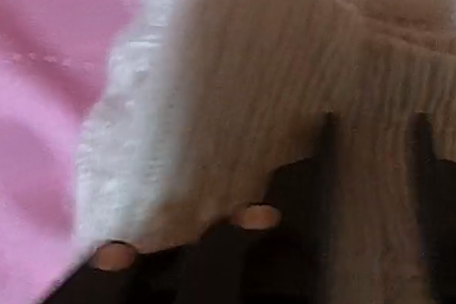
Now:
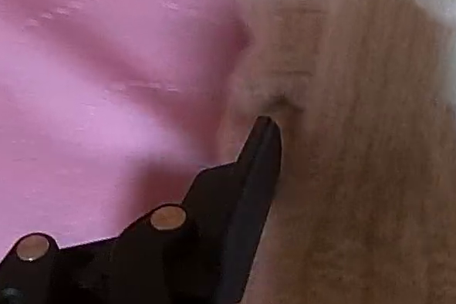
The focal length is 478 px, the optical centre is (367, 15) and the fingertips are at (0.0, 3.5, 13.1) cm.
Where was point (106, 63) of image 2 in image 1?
[11, 36]
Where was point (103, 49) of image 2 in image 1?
[15, 23]
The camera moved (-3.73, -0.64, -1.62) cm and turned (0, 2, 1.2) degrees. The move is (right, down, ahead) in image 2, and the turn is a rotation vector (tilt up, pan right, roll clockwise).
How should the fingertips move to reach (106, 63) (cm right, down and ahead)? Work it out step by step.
In image 1: (11, 36)
Lens distortion: too large to triangulate
Estimated depth ~ 13.7 cm
Right of the camera ~ -8.4 cm
Down from the camera ~ 1.5 cm
Offset = (right, down, depth) - fingertips = (-8.4, 1.5, 13.7) - (0.0, 3.5, 13.1) = (-8.4, -2.0, 0.6) cm
If I closed now, would that point be between the fingertips? no
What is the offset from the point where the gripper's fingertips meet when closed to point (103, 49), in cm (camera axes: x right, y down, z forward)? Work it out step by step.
In image 1: (15, 23)
Lens distortion: too large to triangulate
Estimated depth ~ 14.0 cm
Right of the camera ~ -8.7 cm
Down from the camera ~ 1.1 cm
Offset = (right, down, depth) - fingertips = (-8.7, 1.1, 14.0) - (0.0, 3.5, 13.1) = (-8.7, -2.4, 0.9) cm
If I closed now, would that point be between the fingertips? no
